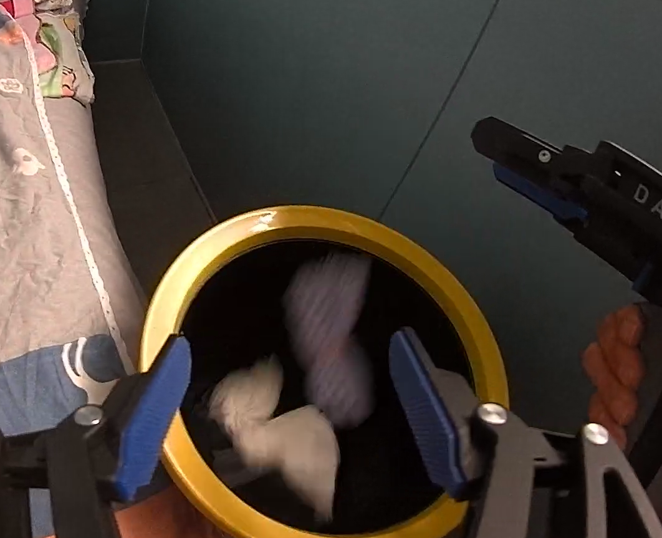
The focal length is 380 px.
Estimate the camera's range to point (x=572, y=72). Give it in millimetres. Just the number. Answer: 260
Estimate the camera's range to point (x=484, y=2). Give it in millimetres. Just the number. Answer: 299
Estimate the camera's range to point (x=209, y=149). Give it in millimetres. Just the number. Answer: 947
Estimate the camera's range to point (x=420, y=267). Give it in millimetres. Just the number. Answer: 335
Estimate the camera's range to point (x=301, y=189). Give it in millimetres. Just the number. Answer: 646
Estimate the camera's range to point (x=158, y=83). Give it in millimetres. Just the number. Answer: 1237
